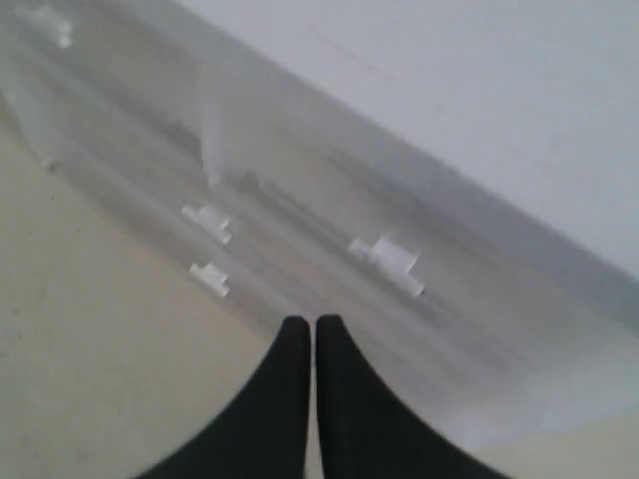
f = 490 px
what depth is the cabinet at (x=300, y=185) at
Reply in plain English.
8.4 inches or so.
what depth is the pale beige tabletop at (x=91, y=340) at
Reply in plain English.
12.9 inches or so.
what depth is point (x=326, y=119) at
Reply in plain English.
5.8 inches or so.
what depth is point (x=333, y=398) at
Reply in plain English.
3.2 inches or so.
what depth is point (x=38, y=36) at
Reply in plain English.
9.4 inches or so.
